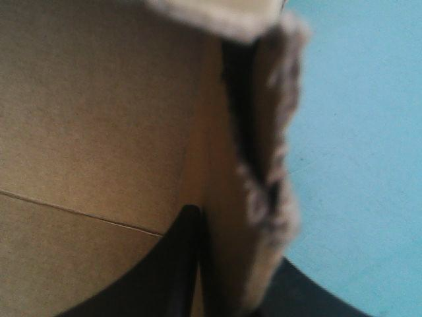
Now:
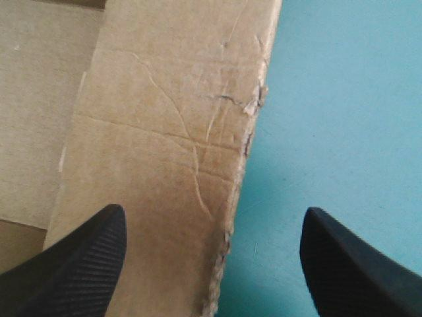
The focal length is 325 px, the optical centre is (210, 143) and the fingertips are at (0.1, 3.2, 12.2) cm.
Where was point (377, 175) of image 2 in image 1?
[399, 158]
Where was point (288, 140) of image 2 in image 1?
[308, 118]
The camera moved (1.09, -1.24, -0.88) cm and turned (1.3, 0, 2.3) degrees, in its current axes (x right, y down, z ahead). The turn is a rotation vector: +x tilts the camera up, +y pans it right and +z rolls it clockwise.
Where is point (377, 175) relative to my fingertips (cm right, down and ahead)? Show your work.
Match in image 1: (399, 158)
Lens distortion: small
Without the rotation = (399, 158) rotated by (-1.3, 0, -2.3) degrees = (400, 158)
Shift in x = 400 - 377 = 23 px
Pixels from centre = 400 - 210 = 190 px
Depth = (focal length × move right - pixels from centre × move ahead) / shift = (325 × 1.09 - 190 × (-0.88)) / 23 = (354.25 - (-167.2)) / 23 = 521.45 / 23 = 22.7 cm
Right of the camera ≈ 11.5 cm
Down from the camera ≈ 2.2 cm
From the fingertips = (right, down, depth) - fingertips = (11.5, 2.2, 22.7) - (0.1, 3.2, 12.2) = (11.4, -1.0, 10.5) cm
Between the fingers? no
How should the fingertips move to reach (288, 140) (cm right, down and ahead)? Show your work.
Match in image 1: (308, 118)
Lens distortion: small
Without the rotation = (308, 118) rotated by (-1.3, 0, -2.3) degrees = (307, 122)
Shift in x = 307 - 288 = 19 px
Pixels from centre = 307 - 210 = 97 px
Depth = (focal length × move right - pixels from centre × move ahead) / shift = (325 × 1.09 - 97 × (-0.88)) / 19 = (354.25 - (-85.36)) / 19 = 439.61 / 19 = 23.1 cm
Right of the camera = (x - centre x) × depth / focal length = (288 - 210) × 23.1 / 325 = 5.5 cm
Down from the camera = (y - centre y) × depth / focal length = (140 - 143) × 23.1 / 325 = -0.2 cm
From the fingertips = (right, down, depth) - fingertips = (5.5, -0.2, 23.1) - (0.1, 3.2, 12.2) = (5.4, -3.4, 10.9) cm
Between the fingers? no
